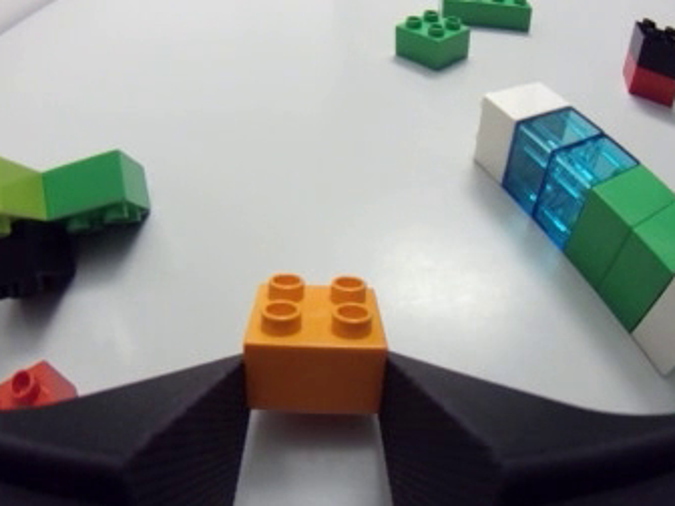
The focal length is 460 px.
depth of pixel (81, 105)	9.5 inches
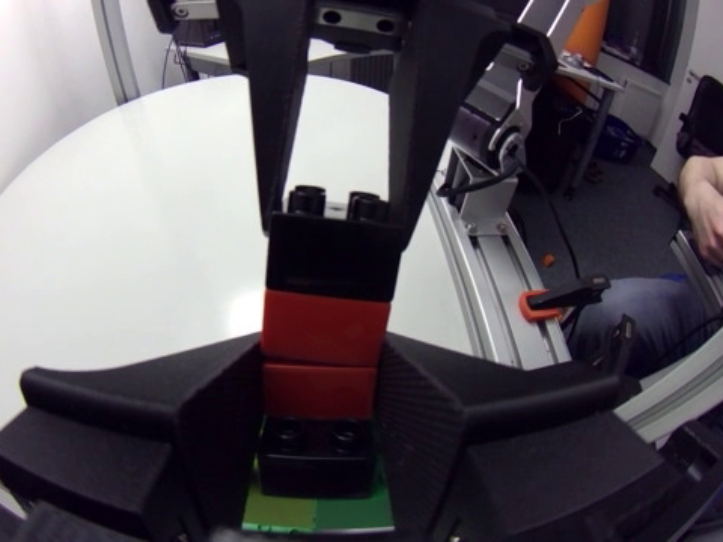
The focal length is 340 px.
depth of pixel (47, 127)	22.3 inches
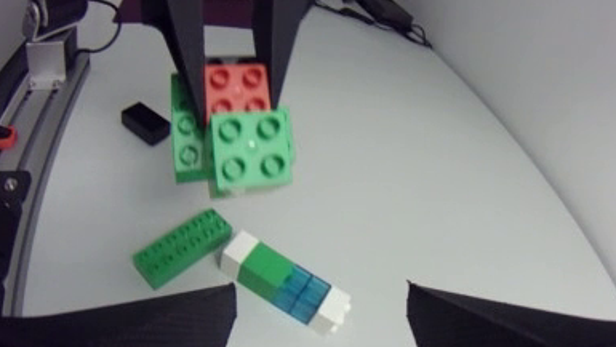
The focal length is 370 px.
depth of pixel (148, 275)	10.9 inches
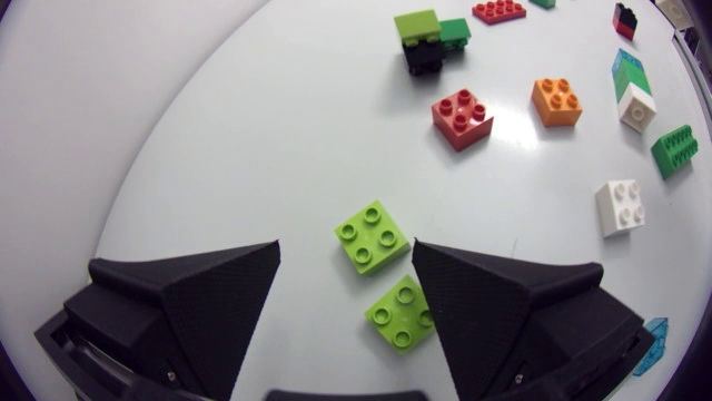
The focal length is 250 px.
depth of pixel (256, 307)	3.3 inches
